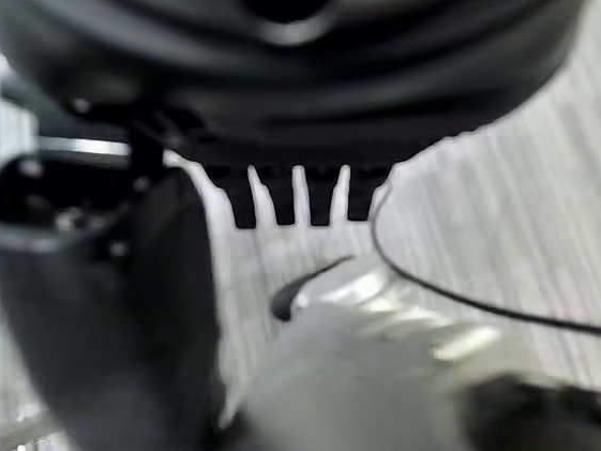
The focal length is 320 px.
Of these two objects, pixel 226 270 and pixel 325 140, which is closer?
pixel 325 140

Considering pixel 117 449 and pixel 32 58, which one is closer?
pixel 32 58

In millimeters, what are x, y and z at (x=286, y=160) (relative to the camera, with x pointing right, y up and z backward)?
(-3, 16, -79)

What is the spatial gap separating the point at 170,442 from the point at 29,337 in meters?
0.052

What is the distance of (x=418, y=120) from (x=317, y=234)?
598mm

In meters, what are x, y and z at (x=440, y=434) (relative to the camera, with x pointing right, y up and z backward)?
(0.067, -0.100, -0.150)

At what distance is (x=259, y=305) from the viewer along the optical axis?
0.638m

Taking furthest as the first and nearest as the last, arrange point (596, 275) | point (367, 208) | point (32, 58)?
1. point (596, 275)
2. point (367, 208)
3. point (32, 58)

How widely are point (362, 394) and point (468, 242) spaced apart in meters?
0.555

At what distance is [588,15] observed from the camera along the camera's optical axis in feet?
2.444

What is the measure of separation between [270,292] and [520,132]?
25.08 inches

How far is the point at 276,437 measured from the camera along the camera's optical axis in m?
0.141

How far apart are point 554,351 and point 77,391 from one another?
781 millimetres

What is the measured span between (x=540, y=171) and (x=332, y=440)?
0.750 meters

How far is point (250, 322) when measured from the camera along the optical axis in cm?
63.3

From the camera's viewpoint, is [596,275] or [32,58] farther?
[596,275]

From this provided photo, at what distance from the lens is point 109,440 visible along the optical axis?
0.080 meters

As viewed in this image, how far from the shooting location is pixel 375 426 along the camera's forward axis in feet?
0.524

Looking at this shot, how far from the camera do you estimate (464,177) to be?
670 mm

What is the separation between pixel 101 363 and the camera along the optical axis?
0.064 meters

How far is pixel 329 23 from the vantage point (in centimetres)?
4.9

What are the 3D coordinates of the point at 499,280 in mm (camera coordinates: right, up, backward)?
(398, -109, -625)

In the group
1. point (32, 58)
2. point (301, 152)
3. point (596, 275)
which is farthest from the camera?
point (596, 275)
